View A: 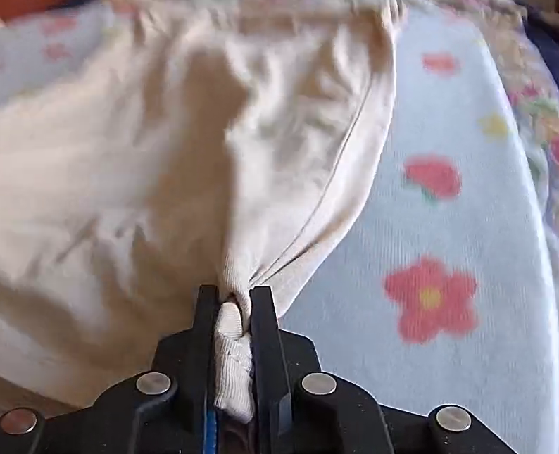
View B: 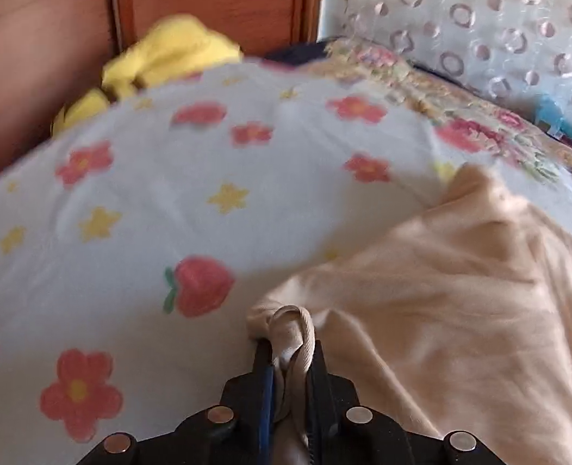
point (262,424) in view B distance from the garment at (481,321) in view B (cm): 11.6
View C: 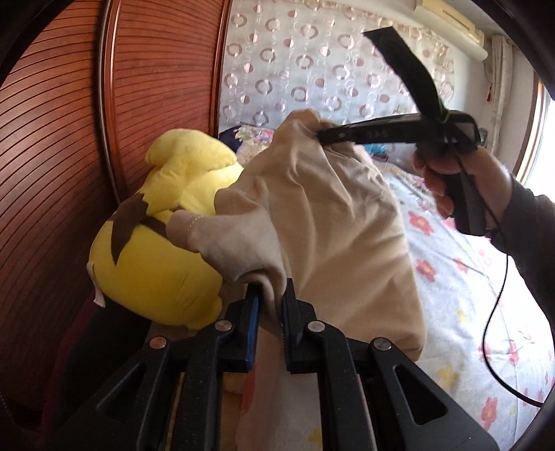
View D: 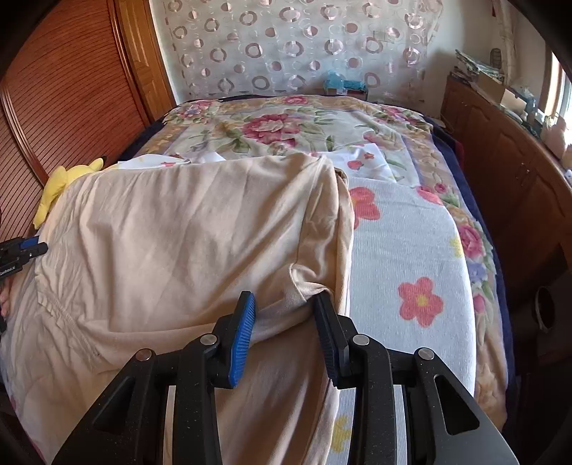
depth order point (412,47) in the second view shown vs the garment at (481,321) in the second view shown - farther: point (412,47) in the second view shown
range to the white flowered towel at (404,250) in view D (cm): 17.2
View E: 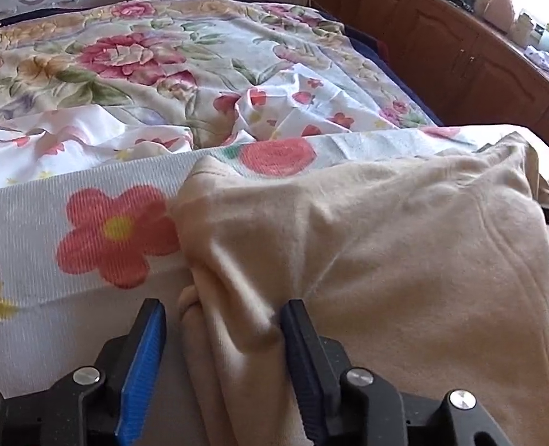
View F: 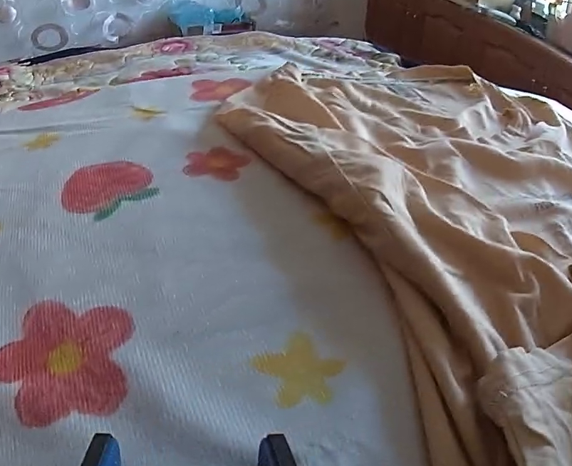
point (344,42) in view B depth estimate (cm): 110.7
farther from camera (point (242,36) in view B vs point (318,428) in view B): point (242,36) in view B
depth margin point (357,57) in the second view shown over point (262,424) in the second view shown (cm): 97.7
